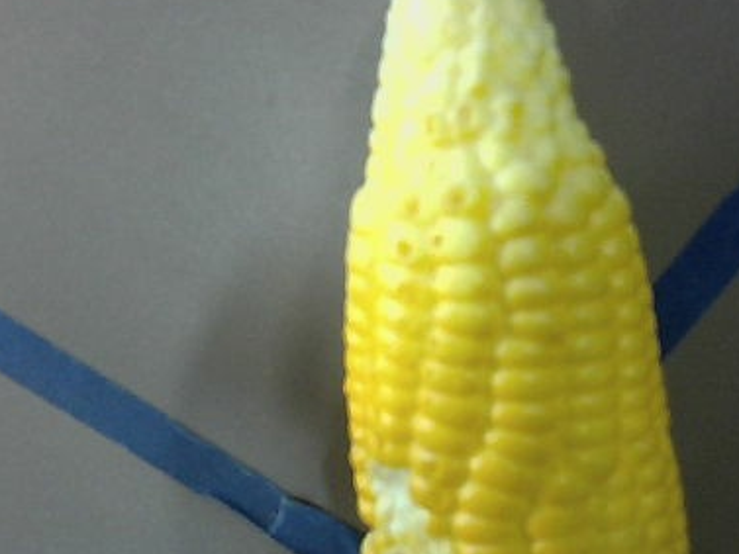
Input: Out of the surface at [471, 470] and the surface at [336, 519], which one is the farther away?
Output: When the surface at [471, 470] and the surface at [336, 519] are compared by camera distance, the farther is the surface at [336, 519].
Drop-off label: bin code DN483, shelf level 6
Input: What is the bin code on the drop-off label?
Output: DN483
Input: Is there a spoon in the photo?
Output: No, there is no spoon in view.
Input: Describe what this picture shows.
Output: A yellow ear of corn with some kernels missing is seen up close against a grey surface with blue strips on either side.
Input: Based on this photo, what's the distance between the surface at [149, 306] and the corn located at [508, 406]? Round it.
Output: The distance separating the surface at [149, 306] and the corn located at [508, 406] is roughly 7 centimetres.
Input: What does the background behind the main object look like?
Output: It is a plain grey surface with strips of blue tape or something similar across it.
